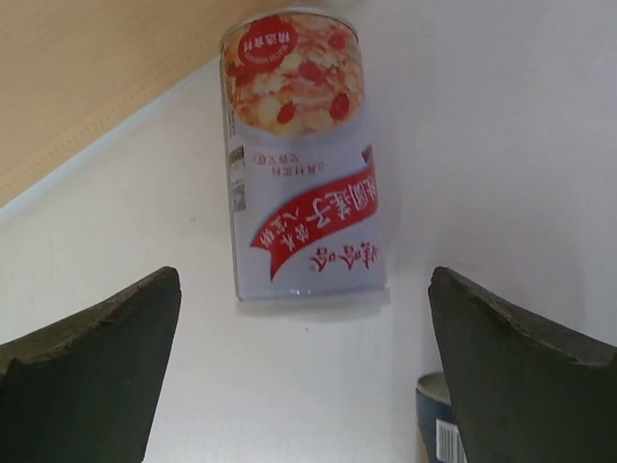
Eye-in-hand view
the dark blue can near (445, 447) depth value: 15.0 cm
point (204, 12) depth value: 20.9 cm
dist point (204, 12) to point (480, 185): 15.7 cm
